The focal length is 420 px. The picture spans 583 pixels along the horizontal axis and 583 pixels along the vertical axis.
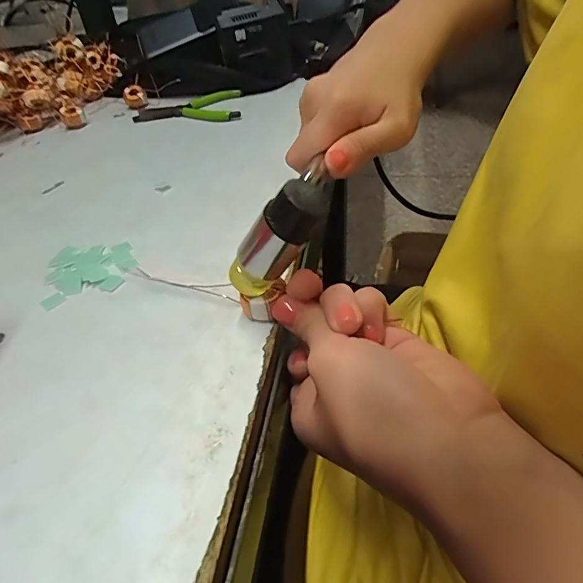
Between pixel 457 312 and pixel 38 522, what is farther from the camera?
pixel 457 312

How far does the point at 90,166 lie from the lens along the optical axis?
397 mm

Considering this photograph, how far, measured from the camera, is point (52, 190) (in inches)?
14.14

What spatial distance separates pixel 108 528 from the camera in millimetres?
149

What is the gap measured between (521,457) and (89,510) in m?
0.151

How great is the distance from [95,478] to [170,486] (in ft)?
0.103

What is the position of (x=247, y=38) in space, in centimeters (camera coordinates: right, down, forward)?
(-4.8, -27.5, 46.3)

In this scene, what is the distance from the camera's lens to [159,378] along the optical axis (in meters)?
0.197

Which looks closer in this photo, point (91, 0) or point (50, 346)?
point (50, 346)

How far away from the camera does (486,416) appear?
0.151 meters

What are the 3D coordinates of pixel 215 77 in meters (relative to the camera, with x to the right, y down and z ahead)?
(-0.087, -0.244, 0.485)

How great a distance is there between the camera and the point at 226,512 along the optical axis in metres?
0.150

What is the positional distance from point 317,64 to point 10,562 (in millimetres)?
555

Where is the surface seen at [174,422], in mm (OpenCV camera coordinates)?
(-49, 55, 179)

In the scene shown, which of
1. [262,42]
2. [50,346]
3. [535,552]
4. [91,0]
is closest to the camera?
[535,552]

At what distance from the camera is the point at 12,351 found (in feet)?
0.722

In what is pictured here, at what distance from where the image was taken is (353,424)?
0.490 ft

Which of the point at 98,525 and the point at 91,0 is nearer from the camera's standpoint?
the point at 98,525

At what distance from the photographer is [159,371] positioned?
0.200 meters

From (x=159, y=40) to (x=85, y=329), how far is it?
426 millimetres

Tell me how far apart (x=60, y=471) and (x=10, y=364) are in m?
0.076

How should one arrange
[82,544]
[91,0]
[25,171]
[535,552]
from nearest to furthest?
[535,552], [82,544], [25,171], [91,0]

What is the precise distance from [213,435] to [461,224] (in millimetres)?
199
